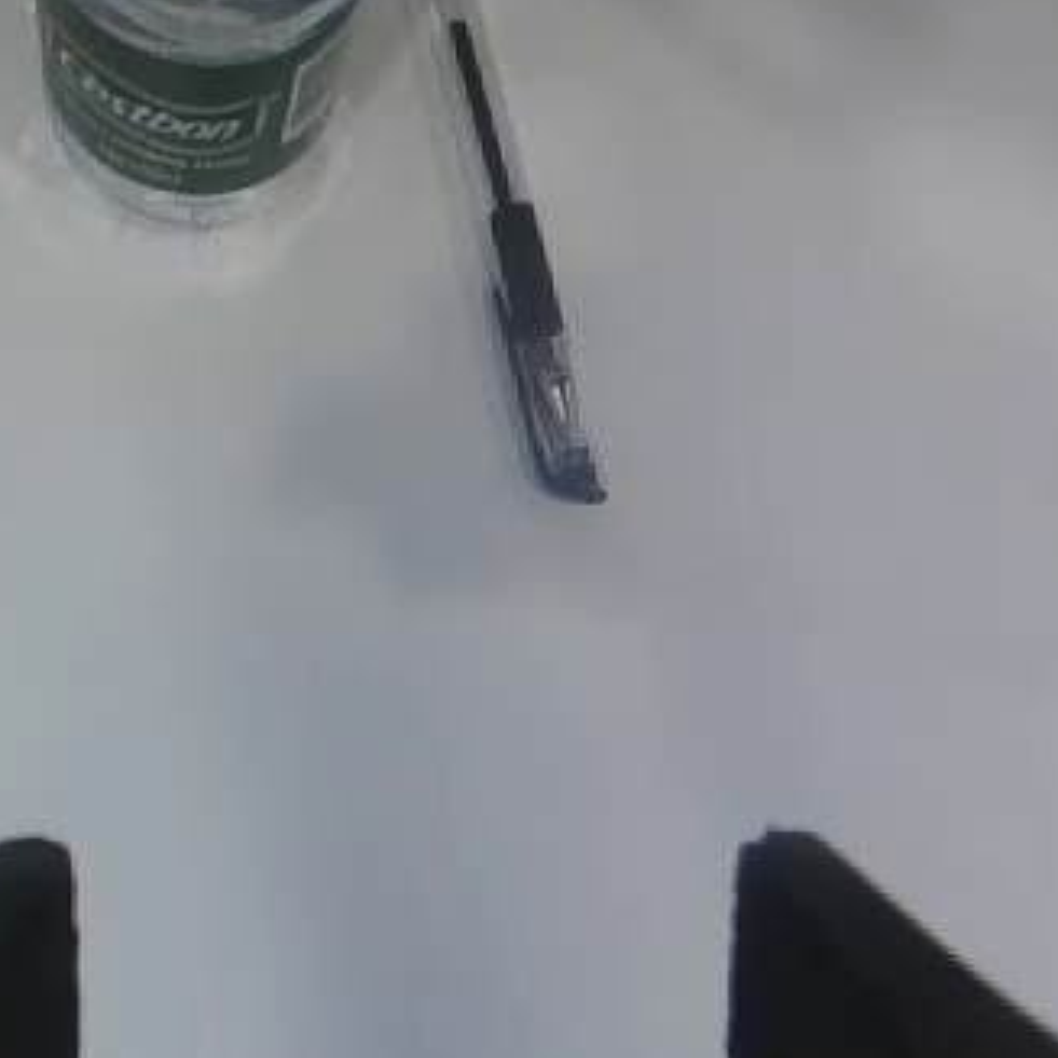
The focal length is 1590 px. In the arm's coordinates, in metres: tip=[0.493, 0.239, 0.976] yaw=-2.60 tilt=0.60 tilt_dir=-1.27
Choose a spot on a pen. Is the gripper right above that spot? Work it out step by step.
Pen: pixel (525, 299)
Going straight down, the gripper lands at: (227, 899)
Error right in the image ~ 0.060 m
Error up in the image ~ 0.127 m
Image right, in the arm's axes = (cos(yaw), sin(yaw)) = (cos(-2.60), sin(-2.60)) = (-0.857, -0.516)
Image up, in the arm's axes = (-sin(yaw), cos(yaw)) = (0.516, -0.857)
Move = error right * image right + error up * image up = 0.060 * (-0.857, -0.516) + 0.127 * (0.516, -0.857) = (0.014, -0.140) m
New position = tip + move = (0.493, 0.239) + (0.014, -0.140) = (0.507, 0.099) m
Distance to move = sqrt(0.014**2 + (-0.140)**2) = 0.141 m
Lined up (within 0.02 m)? 0.141 >= 0.02, so no
